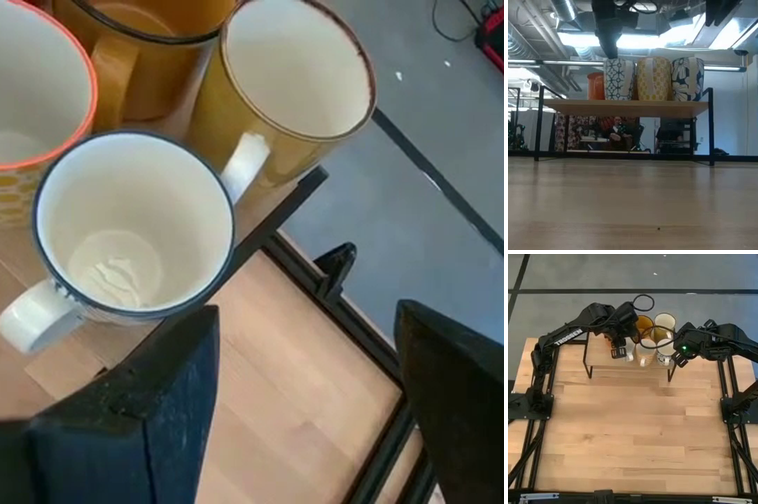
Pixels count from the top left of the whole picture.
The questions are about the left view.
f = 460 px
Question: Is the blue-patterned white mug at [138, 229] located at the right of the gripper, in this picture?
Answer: No.

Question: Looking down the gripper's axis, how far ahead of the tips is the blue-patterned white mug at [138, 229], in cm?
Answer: Roughly 14.3 cm.

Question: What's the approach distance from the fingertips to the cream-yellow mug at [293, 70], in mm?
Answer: Roughly 169 mm.

